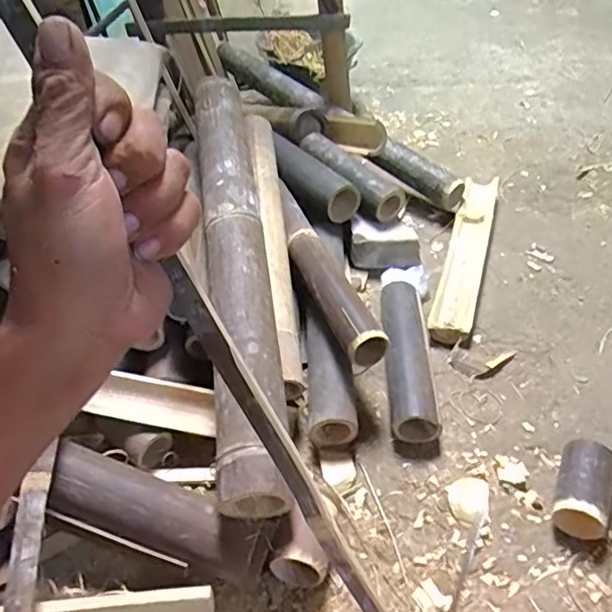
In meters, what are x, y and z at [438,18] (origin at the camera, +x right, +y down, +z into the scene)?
(0.435, -0.945, 1.925)

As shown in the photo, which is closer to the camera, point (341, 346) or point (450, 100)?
point (341, 346)

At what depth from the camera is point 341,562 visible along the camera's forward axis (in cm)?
37.7

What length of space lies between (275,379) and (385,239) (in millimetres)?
413

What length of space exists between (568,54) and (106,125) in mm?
1753

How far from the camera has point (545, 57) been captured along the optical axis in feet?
5.40

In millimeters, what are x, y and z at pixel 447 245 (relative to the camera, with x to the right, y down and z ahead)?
(262, -112, 1085)

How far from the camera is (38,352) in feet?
0.79

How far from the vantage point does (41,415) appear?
0.845 ft

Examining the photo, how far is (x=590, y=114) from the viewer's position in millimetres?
1410

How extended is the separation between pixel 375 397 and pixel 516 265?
382 mm

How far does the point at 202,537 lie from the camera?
63.4 centimetres

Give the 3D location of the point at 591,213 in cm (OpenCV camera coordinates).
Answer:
(55.5, -18.0, 113.8)

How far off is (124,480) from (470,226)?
0.75 m

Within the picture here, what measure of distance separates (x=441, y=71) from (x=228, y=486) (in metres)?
1.41

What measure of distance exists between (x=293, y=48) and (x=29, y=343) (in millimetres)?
1420

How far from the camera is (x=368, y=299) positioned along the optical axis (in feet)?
3.27

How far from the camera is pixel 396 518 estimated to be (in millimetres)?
711

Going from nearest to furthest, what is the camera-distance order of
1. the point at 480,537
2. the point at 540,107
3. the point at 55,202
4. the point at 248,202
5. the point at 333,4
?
the point at 55,202
the point at 480,537
the point at 248,202
the point at 333,4
the point at 540,107

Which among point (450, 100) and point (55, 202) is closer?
point (55, 202)

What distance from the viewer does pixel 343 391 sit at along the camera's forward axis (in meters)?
0.78

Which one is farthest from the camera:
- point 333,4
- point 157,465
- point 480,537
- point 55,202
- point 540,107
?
point 540,107

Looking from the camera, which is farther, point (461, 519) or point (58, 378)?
point (461, 519)
